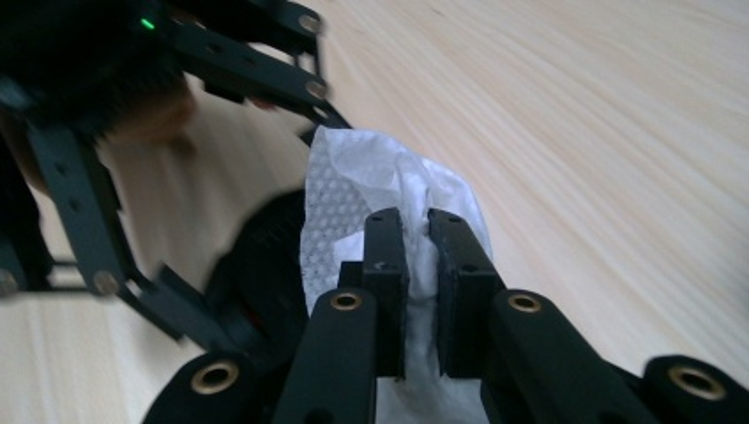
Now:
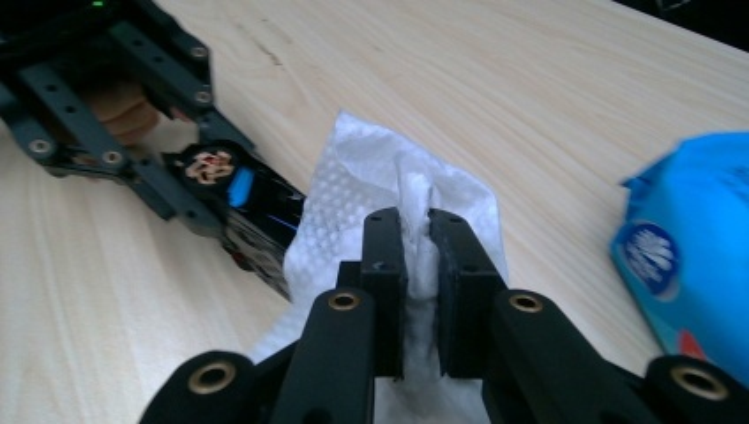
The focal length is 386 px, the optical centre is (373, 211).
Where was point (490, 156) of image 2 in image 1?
[585, 162]
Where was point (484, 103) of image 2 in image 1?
[574, 89]
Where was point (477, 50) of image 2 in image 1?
[561, 18]
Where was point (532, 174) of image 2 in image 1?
[642, 190]
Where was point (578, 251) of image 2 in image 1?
[714, 308]
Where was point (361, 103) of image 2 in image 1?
[418, 82]
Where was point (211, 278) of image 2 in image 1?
hidden
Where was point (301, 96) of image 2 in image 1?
[343, 69]
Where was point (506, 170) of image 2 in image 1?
[607, 183]
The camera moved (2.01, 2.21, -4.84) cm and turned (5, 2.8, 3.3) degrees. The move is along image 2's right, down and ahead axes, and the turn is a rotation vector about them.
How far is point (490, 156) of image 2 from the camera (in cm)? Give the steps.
In image 1: (585, 162)
Lens distortion: small
With the camera's turn undone = (585, 162) rotated by (-5, -2.8, -3.3) degrees = (557, 186)
Shift in x = 557 - 490 = 67 px
Pixels from centre = 557 - 373 = 184 px
Depth = (focal length × move right - pixels from centre × move ahead) / shift = (386 × 2.01 - 184 × (-4.84)) / 67 = (775.86 - (-890.56)) / 67 = 1666.42 / 67 = 24.9 cm
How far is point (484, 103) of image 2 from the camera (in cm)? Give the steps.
In image 1: (574, 89)
Lens distortion: small
With the camera's turn undone = (574, 89) rotated by (-5, -2.8, -3.3) degrees = (540, 117)
Shift in x = 540 - 484 = 56 px
Pixels from centre = 540 - 373 = 167 px
Depth = (focal length × move right - pixels from centre × move ahead) / shift = (386 × 2.01 - 167 × (-4.84)) / 56 = (775.86 - (-808.28)) / 56 = 1584.14 / 56 = 28.3 cm
